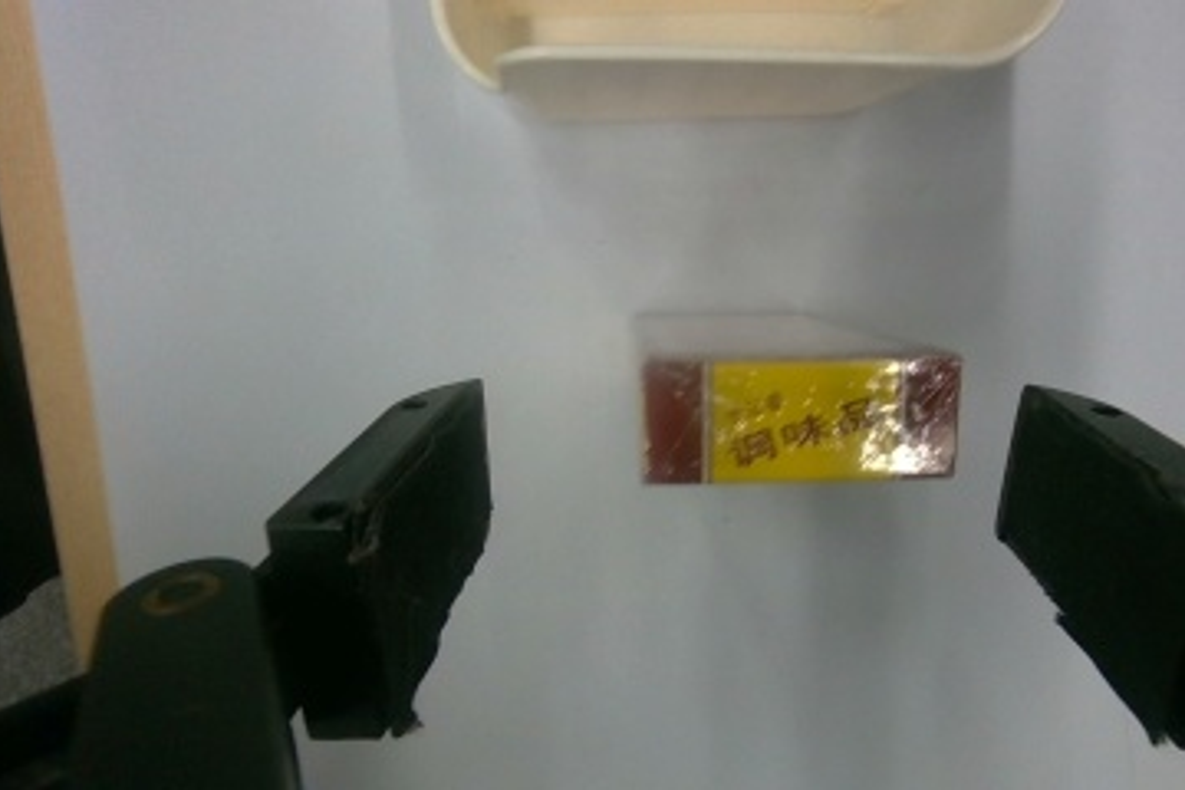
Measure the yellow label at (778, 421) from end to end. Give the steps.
Real span: about 3.5 cm
Edge pixels: (712, 423), (899, 418)
Span in the image = sqrt((899 - 712)^2 + (423 - 418)^2) = 187 px
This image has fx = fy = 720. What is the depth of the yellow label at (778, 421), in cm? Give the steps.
Distance = focal length * real span / span in the image = 720 * 3.5 / 187 = 13.5 cm
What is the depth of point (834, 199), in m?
0.246
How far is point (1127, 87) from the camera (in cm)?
24.8
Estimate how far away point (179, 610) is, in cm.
6.0
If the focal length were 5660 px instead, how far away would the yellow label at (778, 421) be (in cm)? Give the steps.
Distance = focal length * real span / span in the image = 5660 * 3.5 / 187 = 105.9 cm
